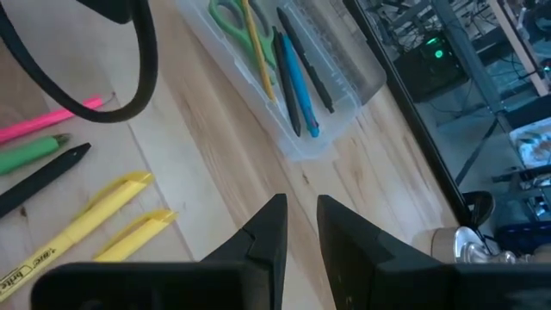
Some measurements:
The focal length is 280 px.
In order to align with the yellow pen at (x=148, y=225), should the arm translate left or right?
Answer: left
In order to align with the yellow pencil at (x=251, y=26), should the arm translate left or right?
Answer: left
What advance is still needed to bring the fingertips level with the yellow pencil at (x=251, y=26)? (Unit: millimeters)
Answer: 242 millimeters
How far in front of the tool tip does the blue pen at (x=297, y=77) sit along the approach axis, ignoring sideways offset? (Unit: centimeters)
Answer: 25 centimeters
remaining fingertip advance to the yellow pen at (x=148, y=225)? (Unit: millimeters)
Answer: 66 millimeters
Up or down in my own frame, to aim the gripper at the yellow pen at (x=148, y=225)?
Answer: down
